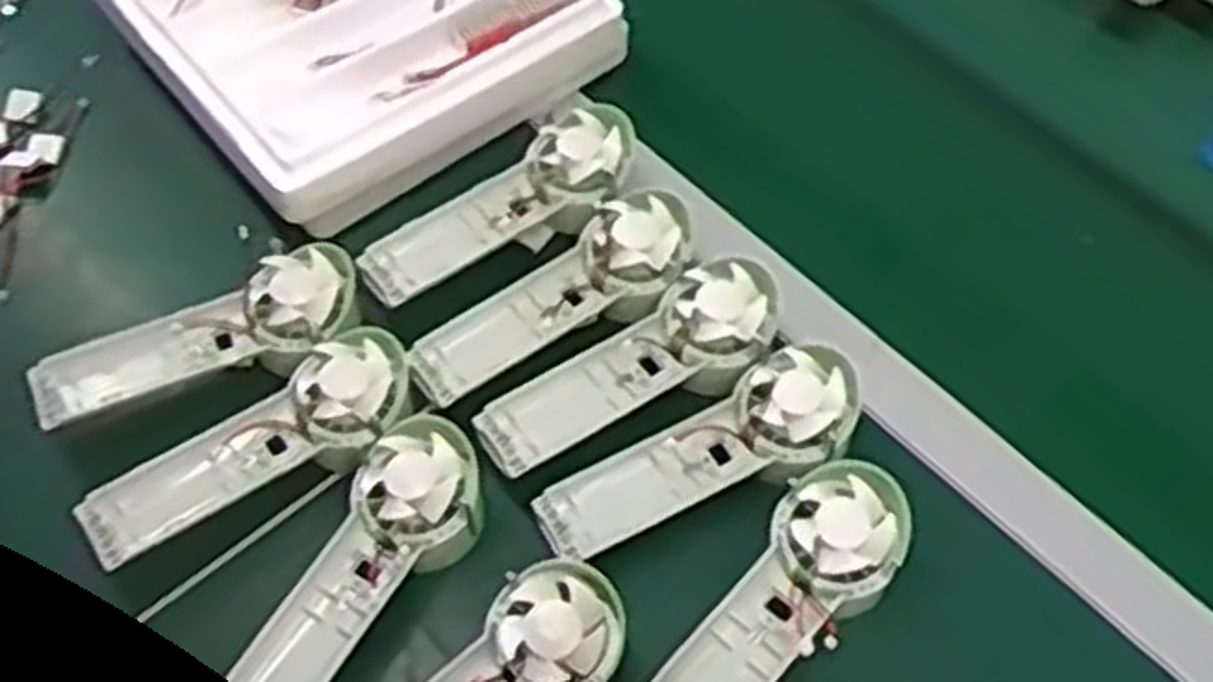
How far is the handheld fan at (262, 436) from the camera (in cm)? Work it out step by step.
Edges: (96, 560), (406, 358)
True size ~ 18.9 cm
Size in the image = sqrt((406 - 96)**2 + (560 - 358)**2) = 370 px
Focal length ~ 1230 px
Depth = focal length * true size / size in the image = 1230 * 18.9 / 370 = 62.8 cm
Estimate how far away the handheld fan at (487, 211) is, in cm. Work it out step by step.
Edges: (382, 302), (633, 124)
True size ~ 17.9 cm
Size in the image = sqrt((633 - 382)**2 + (302 - 124)**2) = 308 px
Depth = focal length * true size / size in the image = 1230 * 17.9 / 308 = 71.5 cm
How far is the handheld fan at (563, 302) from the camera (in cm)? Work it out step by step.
Edges: (429, 401), (685, 210)
True size ~ 17.5 cm
Size in the image = sqrt((685 - 429)**2 + (401 - 210)**2) = 319 px
Depth = focal length * true size / size in the image = 1230 * 17.5 / 319 = 67.5 cm
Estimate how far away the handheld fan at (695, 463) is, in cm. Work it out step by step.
Edges: (542, 533), (857, 376)
True size ~ 17.9 cm
Size in the image = sqrt((857 - 542)**2 + (533 - 376)**2) = 352 px
Depth = focal length * true size / size in the image = 1230 * 17.9 / 352 = 62.5 cm
